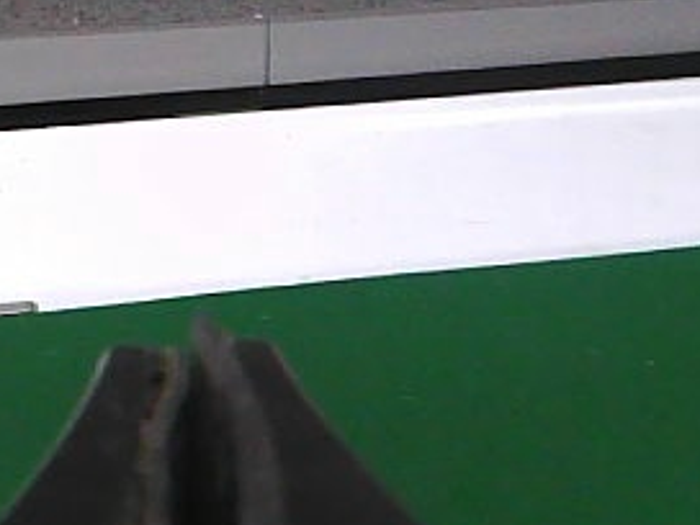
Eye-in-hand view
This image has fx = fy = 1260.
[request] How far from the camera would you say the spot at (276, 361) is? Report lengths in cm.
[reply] 11 cm.
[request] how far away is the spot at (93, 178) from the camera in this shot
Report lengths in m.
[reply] 0.58 m.
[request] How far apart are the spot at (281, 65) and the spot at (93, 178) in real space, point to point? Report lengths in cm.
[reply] 11 cm.
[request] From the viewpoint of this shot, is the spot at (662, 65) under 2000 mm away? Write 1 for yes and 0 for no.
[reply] 1
